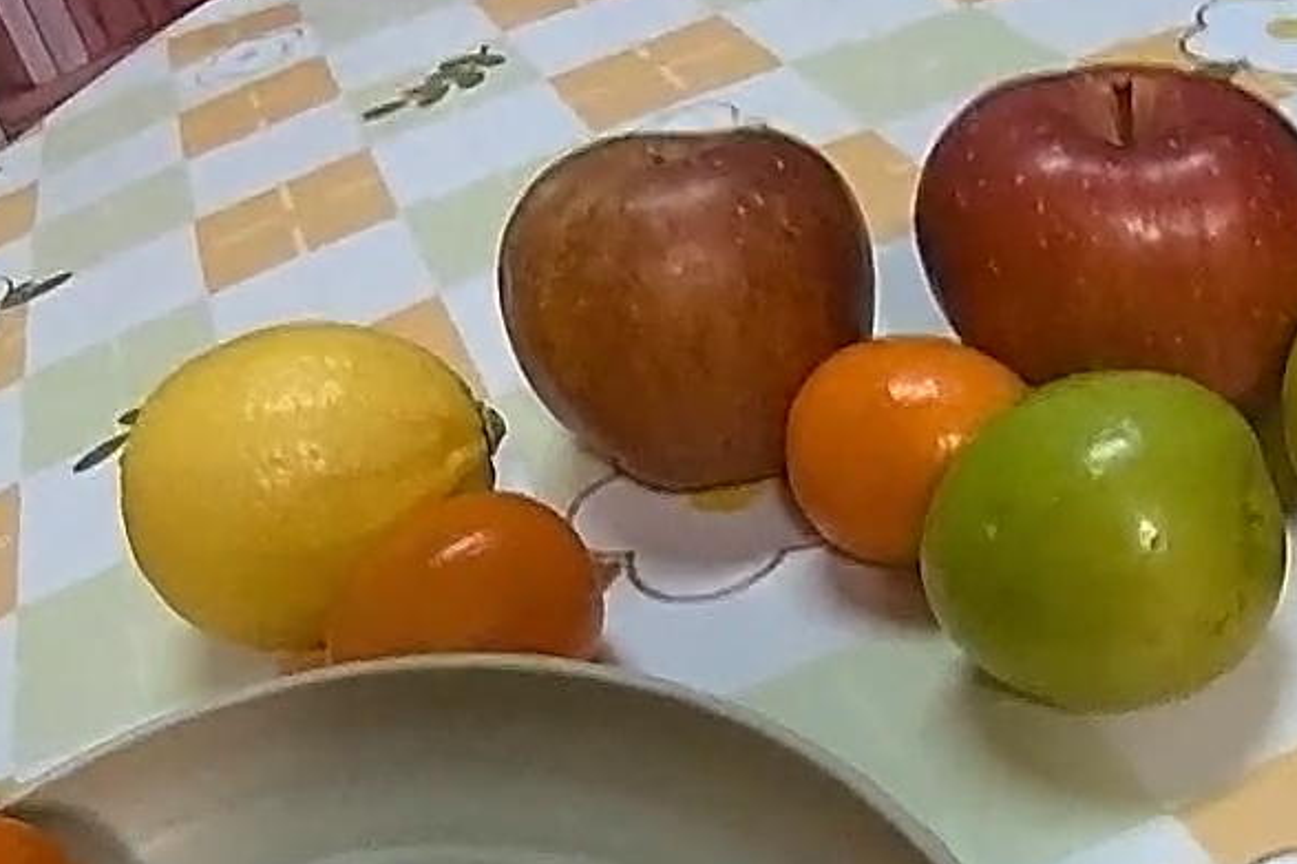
Working up from the photo's lower edge, would the lemon at x=275, y=456 be met later than the red apple at x=1110, y=215?
No

Suppose a robot must pull the red apple at x=1110, y=215, not push it, so it lines up with the image centre. Which side of the red apple at x=1110, y=215 should the gripper hold, left or right?
Left

If this photo were flipped left to right, which half would the red apple at x=1110, y=215 appear in, left or right?
Left

